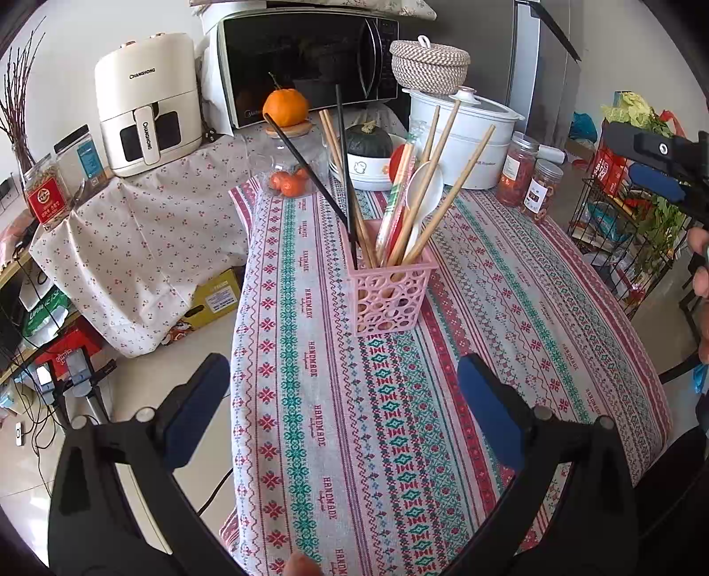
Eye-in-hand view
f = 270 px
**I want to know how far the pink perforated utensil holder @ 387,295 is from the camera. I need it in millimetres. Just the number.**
243

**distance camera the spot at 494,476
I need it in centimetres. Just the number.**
16.8

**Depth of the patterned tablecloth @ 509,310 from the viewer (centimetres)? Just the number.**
29.7

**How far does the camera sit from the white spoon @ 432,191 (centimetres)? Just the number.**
23.0

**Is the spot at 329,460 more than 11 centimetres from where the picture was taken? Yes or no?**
Yes

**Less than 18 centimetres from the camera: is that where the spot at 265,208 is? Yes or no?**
No

